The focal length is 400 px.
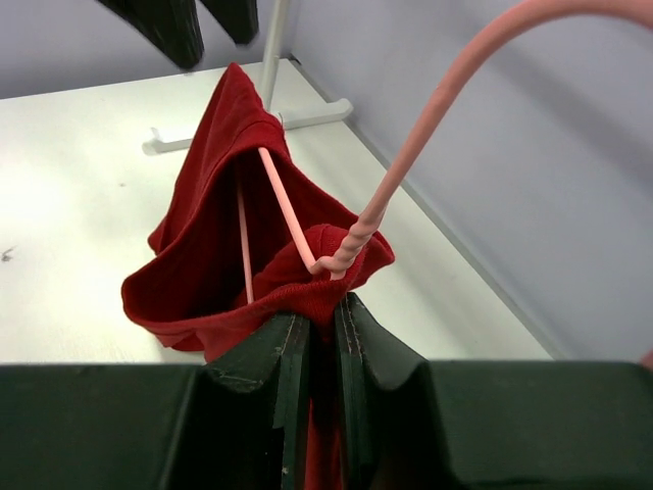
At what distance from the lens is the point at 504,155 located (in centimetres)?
56.7

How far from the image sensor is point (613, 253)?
496 mm

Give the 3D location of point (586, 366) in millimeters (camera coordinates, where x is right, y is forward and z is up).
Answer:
(22, 33, -10)

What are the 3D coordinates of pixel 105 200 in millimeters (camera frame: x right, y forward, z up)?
(-293, 537, 58)

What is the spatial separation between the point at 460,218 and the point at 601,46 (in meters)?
0.30

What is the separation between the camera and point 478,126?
1.920 feet

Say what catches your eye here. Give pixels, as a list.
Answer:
- peak (233, 86)
- hook (408, 153)

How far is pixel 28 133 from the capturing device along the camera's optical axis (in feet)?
1.87

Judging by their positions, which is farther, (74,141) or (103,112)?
(103,112)

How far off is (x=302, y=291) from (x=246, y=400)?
73mm

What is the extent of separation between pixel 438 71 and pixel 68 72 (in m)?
0.59

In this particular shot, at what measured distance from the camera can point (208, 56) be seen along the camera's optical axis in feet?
2.53

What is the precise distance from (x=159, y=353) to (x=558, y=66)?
0.57 m

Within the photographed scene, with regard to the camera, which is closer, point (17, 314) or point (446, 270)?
point (17, 314)

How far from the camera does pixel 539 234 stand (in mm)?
566

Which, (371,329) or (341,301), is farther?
(341,301)

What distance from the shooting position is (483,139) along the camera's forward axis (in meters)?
0.58

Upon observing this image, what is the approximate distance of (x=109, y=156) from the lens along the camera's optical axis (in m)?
0.58
